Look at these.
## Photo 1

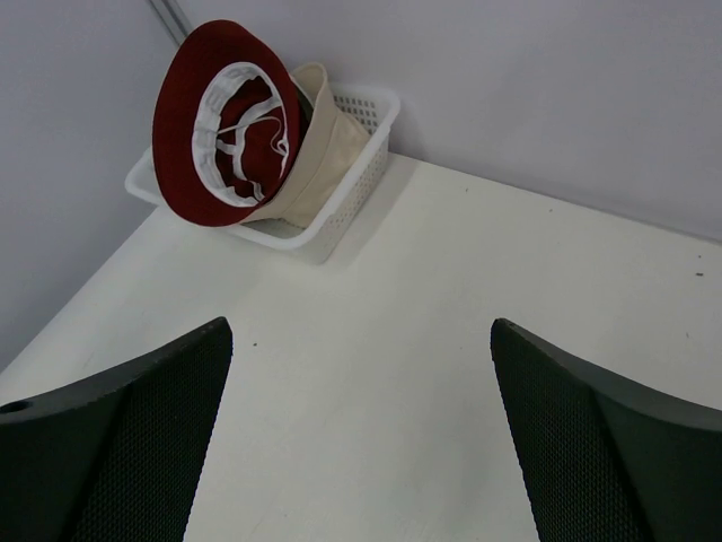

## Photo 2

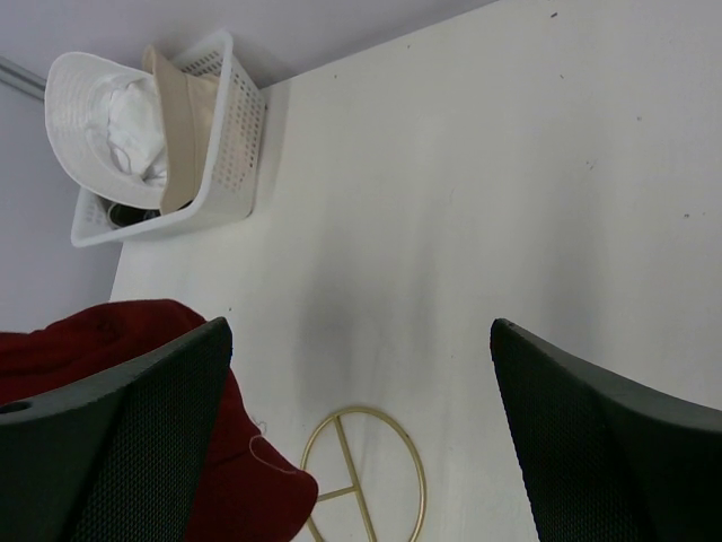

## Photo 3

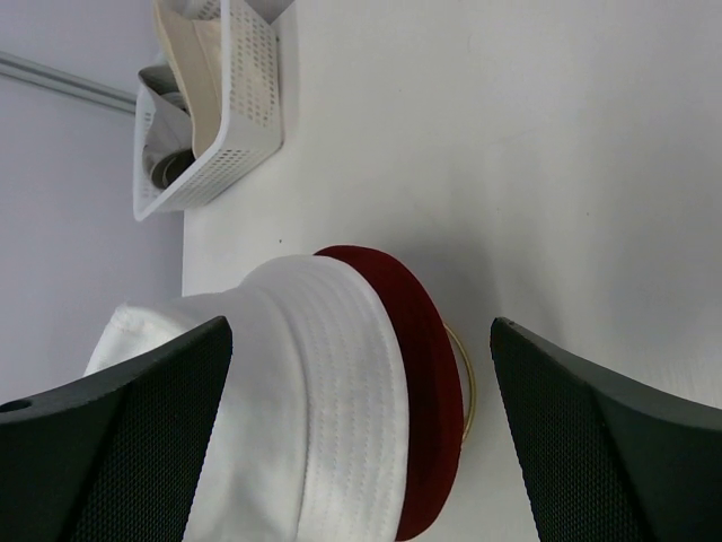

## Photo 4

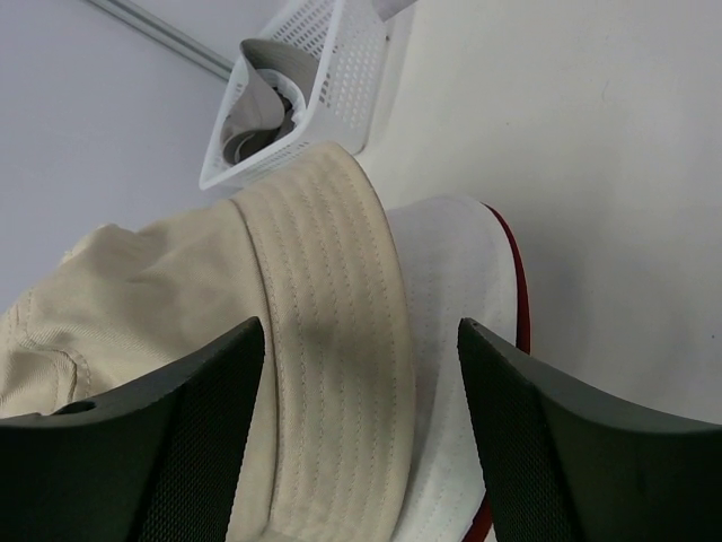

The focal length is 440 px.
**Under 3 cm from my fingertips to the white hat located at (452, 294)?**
no

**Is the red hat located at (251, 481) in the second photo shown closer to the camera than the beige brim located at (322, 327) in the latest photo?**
no

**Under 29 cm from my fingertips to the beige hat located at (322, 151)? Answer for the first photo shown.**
no

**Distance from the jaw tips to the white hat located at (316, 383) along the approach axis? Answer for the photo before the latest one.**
about 1.7 cm

